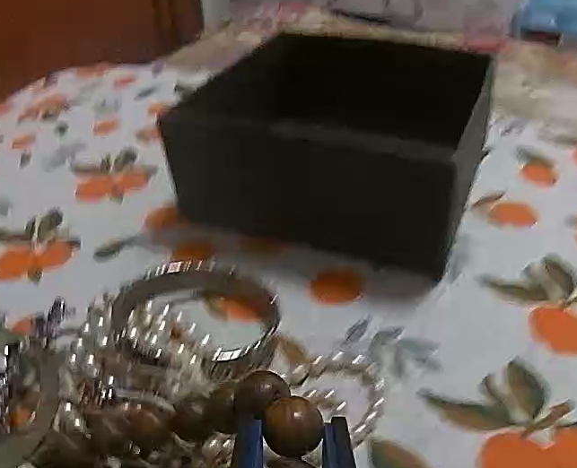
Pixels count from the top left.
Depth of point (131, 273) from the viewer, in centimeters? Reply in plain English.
The z-distance from the camera to point (131, 273) is 24.1cm.
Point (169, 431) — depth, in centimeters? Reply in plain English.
Relative to the camera, point (169, 431) sits at a depth of 14.6cm.
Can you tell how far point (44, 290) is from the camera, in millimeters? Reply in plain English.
Point (44, 290) is at a depth of 239mm.
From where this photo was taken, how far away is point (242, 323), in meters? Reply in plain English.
The distance from the camera to point (242, 323) is 0.212m.
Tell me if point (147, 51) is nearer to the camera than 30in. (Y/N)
N.
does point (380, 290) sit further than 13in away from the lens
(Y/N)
N.
